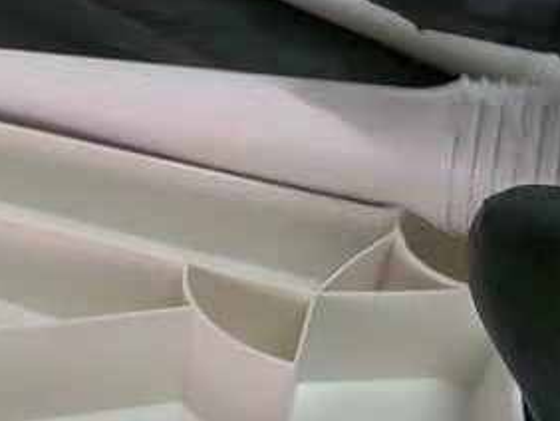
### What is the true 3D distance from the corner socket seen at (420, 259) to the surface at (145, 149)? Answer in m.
0.100 m.

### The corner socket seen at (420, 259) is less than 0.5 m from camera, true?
Yes.

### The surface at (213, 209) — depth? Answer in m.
0.269 m.

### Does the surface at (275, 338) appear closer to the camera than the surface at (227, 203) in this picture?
Yes.

